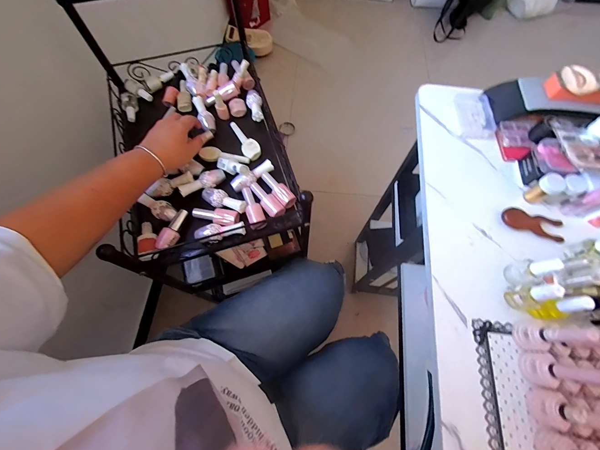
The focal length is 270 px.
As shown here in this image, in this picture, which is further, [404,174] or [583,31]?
[583,31]

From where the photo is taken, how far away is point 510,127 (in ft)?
1.570

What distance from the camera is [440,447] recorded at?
322 mm

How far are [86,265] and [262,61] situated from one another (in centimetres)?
137.0

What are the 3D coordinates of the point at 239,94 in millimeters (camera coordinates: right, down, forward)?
(-140, -301, 629)

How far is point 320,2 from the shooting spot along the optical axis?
1.797 metres

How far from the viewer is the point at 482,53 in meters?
1.746

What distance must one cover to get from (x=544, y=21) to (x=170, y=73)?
2.363 meters

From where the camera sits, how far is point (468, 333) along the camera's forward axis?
368mm

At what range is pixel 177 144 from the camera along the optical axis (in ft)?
1.643

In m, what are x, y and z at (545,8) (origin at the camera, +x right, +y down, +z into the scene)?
(1.552, -1.364, 1.691)

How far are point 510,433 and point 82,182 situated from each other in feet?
2.101

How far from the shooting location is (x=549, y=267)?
0.340 m

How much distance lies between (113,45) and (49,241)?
467 millimetres

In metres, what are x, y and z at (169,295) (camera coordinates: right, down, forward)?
(-0.561, 0.301, 1.193)

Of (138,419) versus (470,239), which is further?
(470,239)

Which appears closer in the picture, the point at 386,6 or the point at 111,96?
the point at 111,96

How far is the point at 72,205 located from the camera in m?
0.386

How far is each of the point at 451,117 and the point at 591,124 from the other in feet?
0.650

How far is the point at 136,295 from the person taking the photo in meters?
0.871

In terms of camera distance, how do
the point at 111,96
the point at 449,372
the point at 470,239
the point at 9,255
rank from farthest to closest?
the point at 111,96, the point at 470,239, the point at 449,372, the point at 9,255

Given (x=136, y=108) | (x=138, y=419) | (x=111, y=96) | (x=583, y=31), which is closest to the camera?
(x=138, y=419)

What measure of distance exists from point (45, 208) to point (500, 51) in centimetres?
241.3
